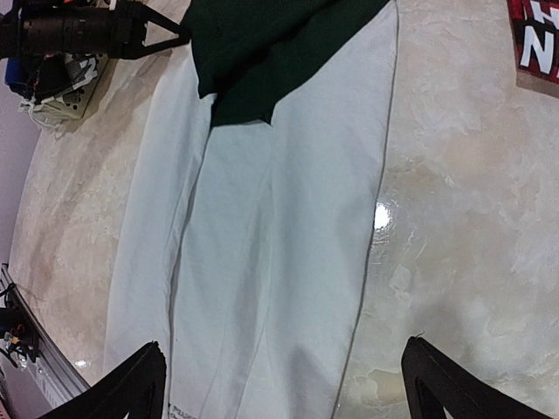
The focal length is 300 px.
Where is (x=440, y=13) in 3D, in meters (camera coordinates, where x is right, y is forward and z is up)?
(0.150, 0.211, 0.183)

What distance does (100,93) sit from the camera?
16.18 inches

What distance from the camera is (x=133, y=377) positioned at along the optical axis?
0.229 ft

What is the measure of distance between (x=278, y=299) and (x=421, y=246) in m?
0.113

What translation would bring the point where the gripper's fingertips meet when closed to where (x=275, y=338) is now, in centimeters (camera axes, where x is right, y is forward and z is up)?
(-0.5, 12.3, -4.8)

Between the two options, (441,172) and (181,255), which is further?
(181,255)

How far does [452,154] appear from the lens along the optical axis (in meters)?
0.190

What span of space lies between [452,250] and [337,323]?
96 millimetres

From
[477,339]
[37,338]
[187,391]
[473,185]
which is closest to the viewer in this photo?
[477,339]

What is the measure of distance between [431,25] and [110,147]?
0.407 metres

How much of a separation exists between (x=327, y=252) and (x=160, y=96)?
0.886 feet

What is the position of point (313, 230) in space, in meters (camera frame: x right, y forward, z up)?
(0.024, 0.220, -0.017)

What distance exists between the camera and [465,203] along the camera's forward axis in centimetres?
18.1

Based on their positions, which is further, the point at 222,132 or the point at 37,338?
the point at 37,338

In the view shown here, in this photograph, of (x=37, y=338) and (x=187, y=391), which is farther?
(x=37, y=338)

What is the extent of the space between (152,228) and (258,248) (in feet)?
0.419

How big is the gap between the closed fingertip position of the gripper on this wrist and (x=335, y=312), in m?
0.118

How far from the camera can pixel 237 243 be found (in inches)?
9.60

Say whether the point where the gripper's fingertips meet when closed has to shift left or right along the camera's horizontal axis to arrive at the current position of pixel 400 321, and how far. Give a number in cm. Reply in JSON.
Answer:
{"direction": "right", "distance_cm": 8.1}

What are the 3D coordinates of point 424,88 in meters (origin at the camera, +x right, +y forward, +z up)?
(0.115, 0.207, 0.096)

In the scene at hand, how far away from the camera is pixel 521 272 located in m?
0.155

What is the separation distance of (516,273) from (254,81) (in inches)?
10.61

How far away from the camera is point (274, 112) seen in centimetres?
25.2

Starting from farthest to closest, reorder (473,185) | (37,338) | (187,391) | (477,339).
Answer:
(37,338), (187,391), (473,185), (477,339)

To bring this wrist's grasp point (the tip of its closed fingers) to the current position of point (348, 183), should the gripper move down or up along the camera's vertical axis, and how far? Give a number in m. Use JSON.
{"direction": "up", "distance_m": 0.071}

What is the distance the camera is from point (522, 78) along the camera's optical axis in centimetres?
17.3

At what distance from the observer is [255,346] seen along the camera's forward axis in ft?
0.725
